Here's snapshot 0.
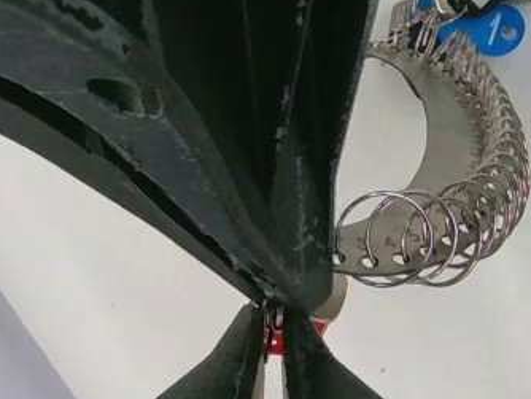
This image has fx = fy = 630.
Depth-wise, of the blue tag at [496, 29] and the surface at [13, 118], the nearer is the surface at [13, 118].
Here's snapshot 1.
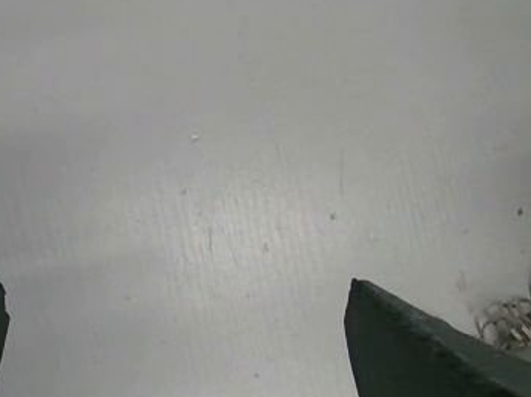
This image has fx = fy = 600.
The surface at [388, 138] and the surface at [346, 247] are 6.2 centimeters apart.
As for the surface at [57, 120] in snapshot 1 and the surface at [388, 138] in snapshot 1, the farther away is the surface at [388, 138] in snapshot 1.
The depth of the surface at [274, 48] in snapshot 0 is 10.3 centimeters.
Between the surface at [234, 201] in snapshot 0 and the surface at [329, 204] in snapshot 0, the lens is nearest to the surface at [234, 201] in snapshot 0.
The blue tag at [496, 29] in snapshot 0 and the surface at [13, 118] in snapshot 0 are 22.7 centimeters apart.
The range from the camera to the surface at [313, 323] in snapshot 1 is 30.8 centimeters.
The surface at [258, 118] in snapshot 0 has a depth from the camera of 10.7 centimeters.
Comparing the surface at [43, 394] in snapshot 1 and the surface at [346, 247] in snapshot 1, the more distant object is the surface at [346, 247] in snapshot 1.
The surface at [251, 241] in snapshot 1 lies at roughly 29.9 centimeters from the camera.
